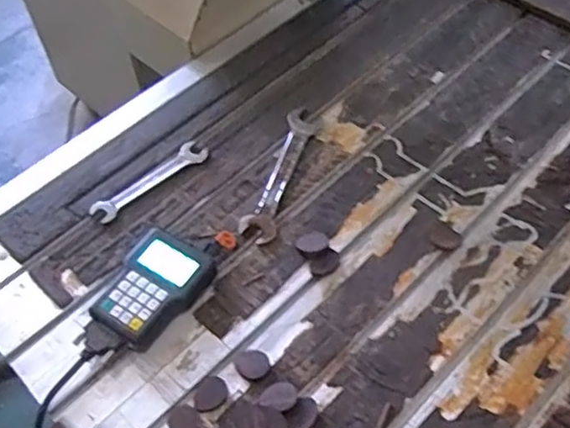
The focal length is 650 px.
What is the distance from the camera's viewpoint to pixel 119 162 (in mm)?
987

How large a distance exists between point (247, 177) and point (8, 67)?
163.6 centimetres

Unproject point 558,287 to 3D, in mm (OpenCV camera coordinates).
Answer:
(350, 93, 832)

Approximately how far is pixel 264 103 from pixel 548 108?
44.2 centimetres

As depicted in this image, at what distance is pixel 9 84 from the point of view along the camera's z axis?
7.312ft

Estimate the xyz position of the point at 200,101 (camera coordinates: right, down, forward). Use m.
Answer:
(-0.139, -0.184, 1.058)

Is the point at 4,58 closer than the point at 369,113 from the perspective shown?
No

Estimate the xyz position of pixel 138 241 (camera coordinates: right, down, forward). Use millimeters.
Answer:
(-203, 38, 894)

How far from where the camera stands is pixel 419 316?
2.680 feet

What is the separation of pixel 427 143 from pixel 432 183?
7.6cm

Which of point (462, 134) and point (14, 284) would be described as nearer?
point (14, 284)

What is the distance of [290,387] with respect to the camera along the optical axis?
761mm

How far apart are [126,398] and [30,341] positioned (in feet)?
0.498

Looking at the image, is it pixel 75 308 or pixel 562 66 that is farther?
pixel 562 66

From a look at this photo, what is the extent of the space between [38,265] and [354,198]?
1.482 ft

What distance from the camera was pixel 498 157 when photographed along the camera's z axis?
96.3cm

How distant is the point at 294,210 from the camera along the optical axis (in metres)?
0.922

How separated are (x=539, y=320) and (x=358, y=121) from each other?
1.314 feet

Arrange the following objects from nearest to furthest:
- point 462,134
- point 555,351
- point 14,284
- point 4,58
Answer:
point 555,351 → point 14,284 → point 462,134 → point 4,58

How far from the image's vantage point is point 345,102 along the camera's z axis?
1041 mm

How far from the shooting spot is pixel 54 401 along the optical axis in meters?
0.768

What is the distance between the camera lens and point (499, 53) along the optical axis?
1.090 meters

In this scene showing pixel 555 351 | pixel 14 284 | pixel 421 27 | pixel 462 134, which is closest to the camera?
pixel 555 351
